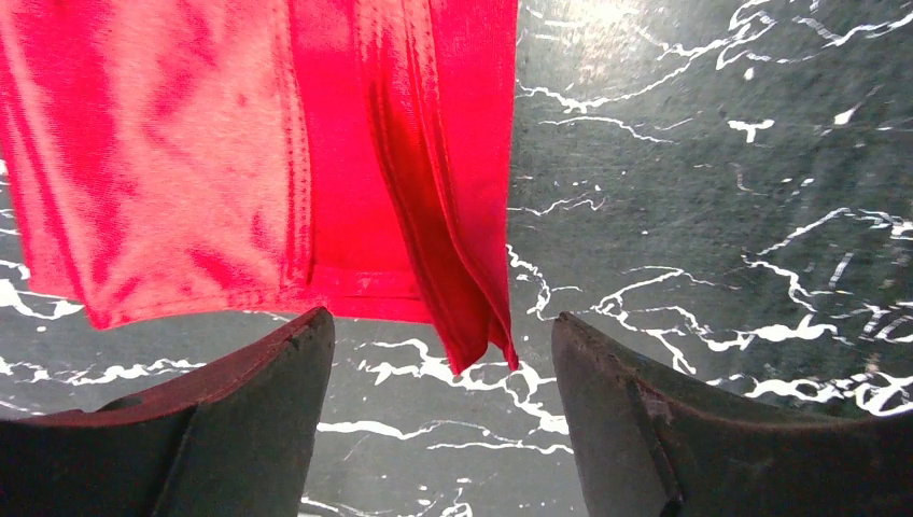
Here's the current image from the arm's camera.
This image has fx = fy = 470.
Is the red cloth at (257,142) at a distance of less than 4 cm from the tips of the gripper fingers? Reply YES or NO.
NO
